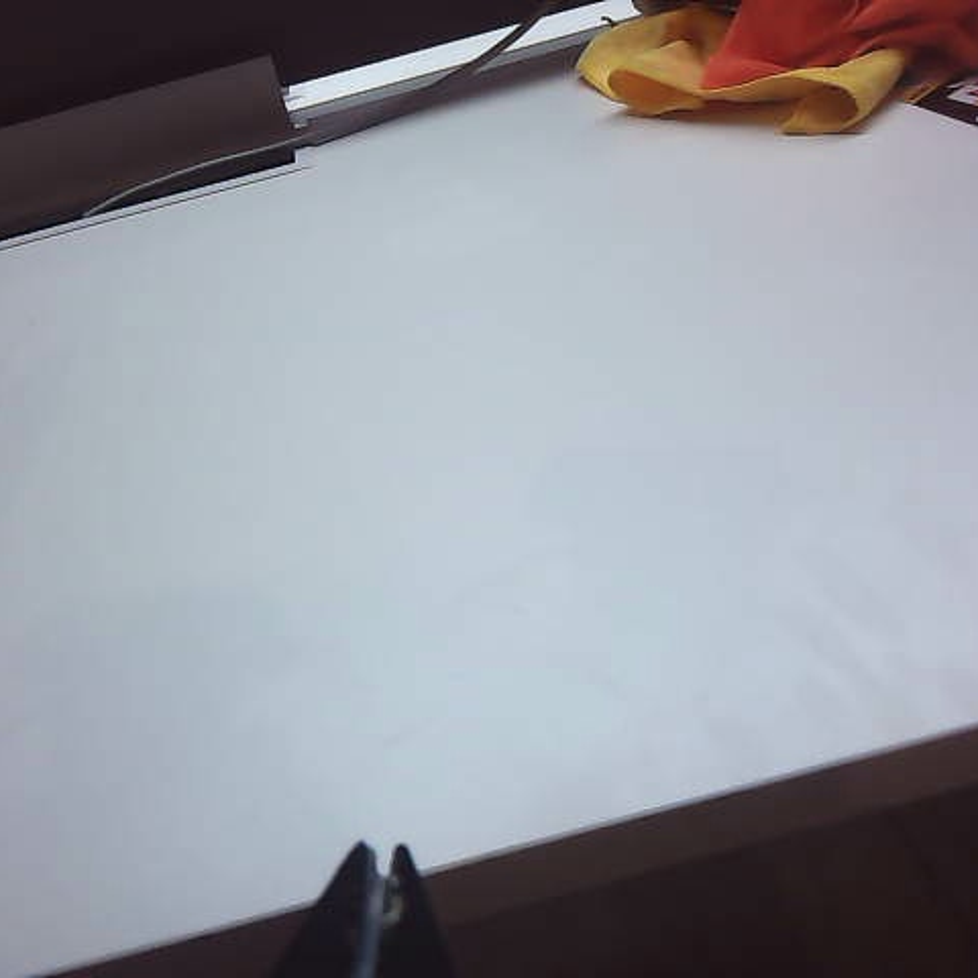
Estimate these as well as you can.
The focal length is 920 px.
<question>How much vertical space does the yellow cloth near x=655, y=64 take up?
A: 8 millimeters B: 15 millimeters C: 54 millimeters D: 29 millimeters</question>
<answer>D</answer>
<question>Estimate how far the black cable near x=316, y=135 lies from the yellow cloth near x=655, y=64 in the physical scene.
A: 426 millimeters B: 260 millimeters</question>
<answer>B</answer>
